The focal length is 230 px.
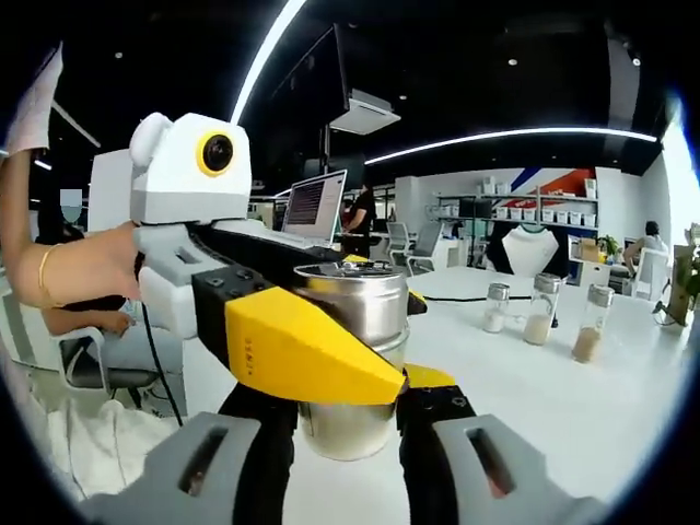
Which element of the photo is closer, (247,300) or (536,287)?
(247,300)

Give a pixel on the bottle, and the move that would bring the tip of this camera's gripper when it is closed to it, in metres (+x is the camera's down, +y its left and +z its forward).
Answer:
(494, 311), offset (0.035, -0.258, 0.222)

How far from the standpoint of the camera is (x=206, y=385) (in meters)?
0.21

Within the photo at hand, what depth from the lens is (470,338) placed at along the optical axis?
1.140 ft

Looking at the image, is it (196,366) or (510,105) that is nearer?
(196,366)

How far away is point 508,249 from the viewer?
958 millimetres

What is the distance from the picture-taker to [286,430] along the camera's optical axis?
0.06 metres

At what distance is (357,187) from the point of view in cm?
192.0

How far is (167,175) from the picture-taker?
0.08 metres

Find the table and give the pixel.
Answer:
[525, 405]

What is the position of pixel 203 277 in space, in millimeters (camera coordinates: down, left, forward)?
(5, 44, 61)

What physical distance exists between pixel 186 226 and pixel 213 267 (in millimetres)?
60

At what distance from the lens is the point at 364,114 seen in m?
2.66

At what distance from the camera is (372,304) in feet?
0.22

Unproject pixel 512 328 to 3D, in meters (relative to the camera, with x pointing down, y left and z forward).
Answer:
(0.135, -0.332, 0.361)

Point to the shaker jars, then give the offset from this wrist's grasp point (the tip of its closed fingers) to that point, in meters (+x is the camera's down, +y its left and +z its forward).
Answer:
[541, 313], offset (0.032, -0.317, 0.149)

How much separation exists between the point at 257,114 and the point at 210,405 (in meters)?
3.92

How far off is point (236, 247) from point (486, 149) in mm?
5472

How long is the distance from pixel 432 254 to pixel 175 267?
2132 mm

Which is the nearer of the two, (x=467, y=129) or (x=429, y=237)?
(x=429, y=237)
